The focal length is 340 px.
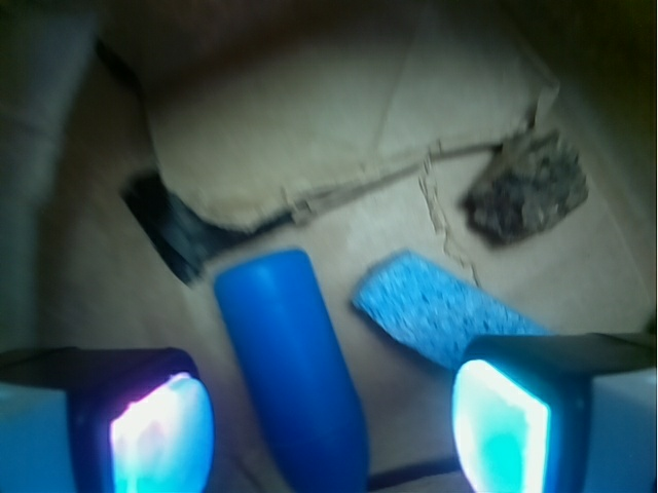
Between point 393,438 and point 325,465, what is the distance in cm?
3.3

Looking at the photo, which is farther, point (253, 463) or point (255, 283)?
point (253, 463)

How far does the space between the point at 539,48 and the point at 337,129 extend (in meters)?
0.088

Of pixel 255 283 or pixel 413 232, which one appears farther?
pixel 413 232

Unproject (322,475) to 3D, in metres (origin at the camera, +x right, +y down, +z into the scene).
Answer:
(0.003, 0.069, 0.101)

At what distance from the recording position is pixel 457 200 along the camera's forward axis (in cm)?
12.6

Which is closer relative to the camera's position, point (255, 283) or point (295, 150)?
point (255, 283)

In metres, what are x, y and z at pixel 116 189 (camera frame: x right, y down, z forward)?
(-0.071, -0.022, 0.120)

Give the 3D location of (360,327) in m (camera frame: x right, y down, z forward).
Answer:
(0.018, 0.028, 0.126)

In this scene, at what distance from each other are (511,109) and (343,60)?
68 mm

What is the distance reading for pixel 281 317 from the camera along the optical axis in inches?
4.12

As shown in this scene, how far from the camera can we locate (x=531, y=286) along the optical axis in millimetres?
122

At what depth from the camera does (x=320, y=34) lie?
0.448 feet

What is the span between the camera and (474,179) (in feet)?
0.414

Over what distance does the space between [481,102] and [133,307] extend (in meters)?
0.148

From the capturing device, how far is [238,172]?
133 millimetres

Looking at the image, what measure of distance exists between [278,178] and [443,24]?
93mm

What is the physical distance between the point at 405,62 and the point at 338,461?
147 millimetres

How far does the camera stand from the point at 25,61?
7.7 centimetres

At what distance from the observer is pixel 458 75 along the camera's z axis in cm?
12.9

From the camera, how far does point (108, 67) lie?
0.392 feet
